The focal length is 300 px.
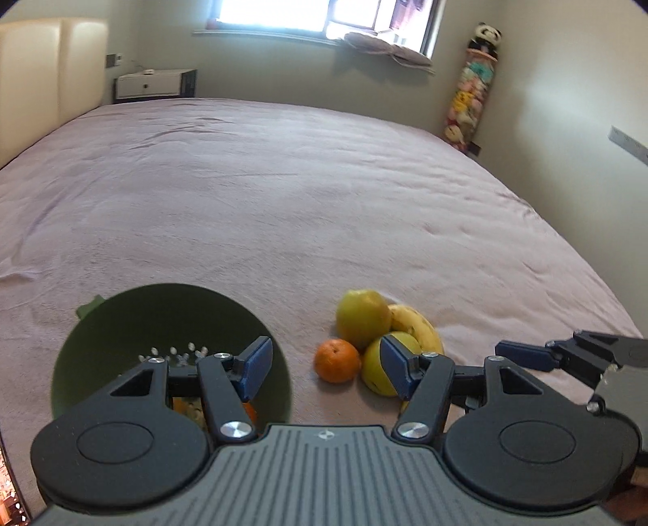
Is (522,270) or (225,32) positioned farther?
(225,32)

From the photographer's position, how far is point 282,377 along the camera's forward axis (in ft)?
0.714

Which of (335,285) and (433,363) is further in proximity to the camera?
(335,285)

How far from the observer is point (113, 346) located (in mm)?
228

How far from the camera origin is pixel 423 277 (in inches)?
18.19

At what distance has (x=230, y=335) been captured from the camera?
0.265 m

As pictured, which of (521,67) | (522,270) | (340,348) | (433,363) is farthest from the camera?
(521,67)

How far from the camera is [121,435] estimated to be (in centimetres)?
5.0

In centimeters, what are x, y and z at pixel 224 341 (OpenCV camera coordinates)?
(-9.6, 6.8, 27.2)

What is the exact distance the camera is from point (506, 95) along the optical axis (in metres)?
1.734

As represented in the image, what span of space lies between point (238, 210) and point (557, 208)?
1.891 m

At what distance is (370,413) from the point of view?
27.9 centimetres

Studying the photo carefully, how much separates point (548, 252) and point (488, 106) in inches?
76.83

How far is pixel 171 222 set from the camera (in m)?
0.453

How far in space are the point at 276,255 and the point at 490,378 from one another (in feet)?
1.264

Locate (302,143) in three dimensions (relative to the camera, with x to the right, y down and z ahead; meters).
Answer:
(-0.071, -0.393, 0.877)

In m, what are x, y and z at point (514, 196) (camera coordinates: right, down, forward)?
(0.748, -0.292, 1.006)

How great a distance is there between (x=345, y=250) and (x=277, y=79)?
196.4cm

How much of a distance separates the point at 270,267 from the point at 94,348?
259 millimetres

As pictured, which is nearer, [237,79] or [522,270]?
[522,270]

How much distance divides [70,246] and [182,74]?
5.413ft

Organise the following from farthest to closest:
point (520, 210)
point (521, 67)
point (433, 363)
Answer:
point (521, 67) → point (520, 210) → point (433, 363)

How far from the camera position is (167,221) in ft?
1.484
